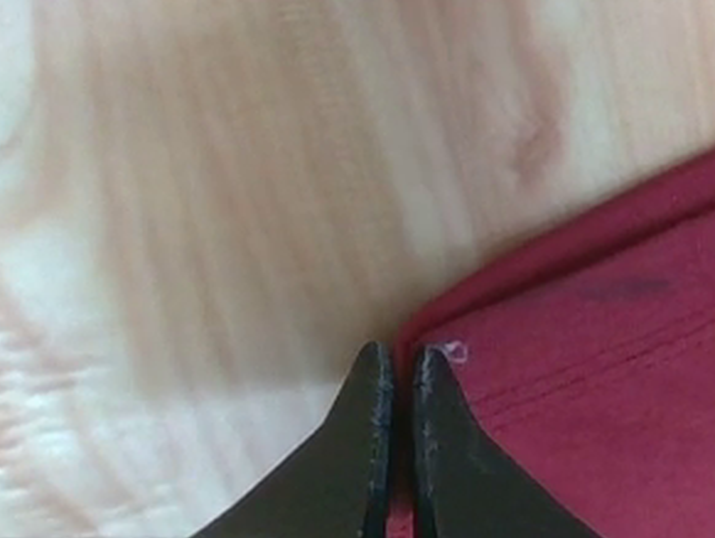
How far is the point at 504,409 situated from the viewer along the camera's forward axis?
160 millimetres

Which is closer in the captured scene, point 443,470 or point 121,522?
point 443,470

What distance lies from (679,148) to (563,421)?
1.98 inches

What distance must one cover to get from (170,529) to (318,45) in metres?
0.083

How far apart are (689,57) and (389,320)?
60 millimetres

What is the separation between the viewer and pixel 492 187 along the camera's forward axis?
0.143 meters

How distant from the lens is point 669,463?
6.82 inches

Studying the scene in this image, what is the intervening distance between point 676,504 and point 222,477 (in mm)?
86

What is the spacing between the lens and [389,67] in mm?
131

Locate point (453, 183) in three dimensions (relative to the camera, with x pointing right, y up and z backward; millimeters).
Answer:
(14, 13, -141)

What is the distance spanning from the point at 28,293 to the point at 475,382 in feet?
0.228

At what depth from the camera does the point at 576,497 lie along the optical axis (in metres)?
0.173

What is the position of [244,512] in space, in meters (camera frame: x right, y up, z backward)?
(-0.010, -0.022, -0.087)

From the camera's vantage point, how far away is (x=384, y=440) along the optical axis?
0.109 m

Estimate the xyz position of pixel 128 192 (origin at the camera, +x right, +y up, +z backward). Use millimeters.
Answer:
(-31, 10, -133)

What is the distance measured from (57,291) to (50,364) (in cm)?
1.2

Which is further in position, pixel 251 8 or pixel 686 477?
pixel 686 477

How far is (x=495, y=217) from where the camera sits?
0.145m

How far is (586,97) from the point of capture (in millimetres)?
139

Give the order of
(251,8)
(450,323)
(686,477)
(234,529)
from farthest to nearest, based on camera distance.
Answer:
(686,477) > (450,323) > (251,8) > (234,529)

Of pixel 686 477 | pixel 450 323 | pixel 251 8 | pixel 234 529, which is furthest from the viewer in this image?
pixel 686 477

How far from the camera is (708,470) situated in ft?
0.579

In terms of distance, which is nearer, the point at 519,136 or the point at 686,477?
the point at 519,136
